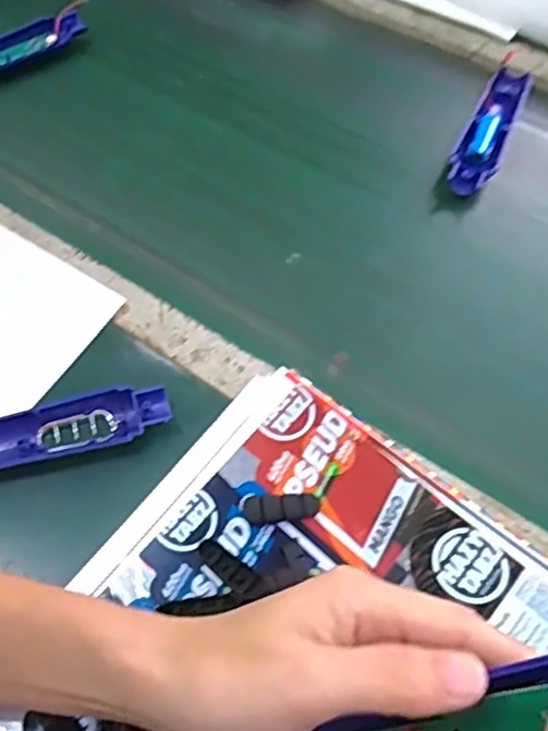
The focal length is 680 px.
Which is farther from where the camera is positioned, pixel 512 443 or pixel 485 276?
pixel 485 276

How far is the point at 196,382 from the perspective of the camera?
1.567 feet

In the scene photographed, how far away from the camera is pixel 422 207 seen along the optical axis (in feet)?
1.940

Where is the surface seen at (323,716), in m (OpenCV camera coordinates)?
(0.016, 0.117, 0.234)

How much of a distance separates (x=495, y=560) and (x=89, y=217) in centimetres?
39.9

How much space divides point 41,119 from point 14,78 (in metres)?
0.059

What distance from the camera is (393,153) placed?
0.610 metres

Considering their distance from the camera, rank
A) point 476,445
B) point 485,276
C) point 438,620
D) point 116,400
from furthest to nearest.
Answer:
1. point 485,276
2. point 476,445
3. point 116,400
4. point 438,620

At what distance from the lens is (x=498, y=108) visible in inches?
24.92

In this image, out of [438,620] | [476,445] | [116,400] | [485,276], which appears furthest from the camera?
[485,276]

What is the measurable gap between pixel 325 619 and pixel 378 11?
26.29 inches

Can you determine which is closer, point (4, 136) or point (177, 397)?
point (177, 397)

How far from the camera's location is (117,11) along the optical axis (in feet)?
2.208

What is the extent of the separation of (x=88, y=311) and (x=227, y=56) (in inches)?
13.16

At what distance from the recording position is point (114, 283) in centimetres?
51.1

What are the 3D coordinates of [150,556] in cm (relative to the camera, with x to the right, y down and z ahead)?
(-7.5, 11.5, 40.9)

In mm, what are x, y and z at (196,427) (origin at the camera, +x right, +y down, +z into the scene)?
(-53, 42, 460)

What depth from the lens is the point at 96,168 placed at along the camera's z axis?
22.78 inches

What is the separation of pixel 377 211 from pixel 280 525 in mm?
295

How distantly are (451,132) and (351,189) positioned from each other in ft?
0.330

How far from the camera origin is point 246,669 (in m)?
0.241

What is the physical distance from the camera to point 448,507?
1.443ft

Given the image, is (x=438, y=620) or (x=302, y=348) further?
(x=302, y=348)
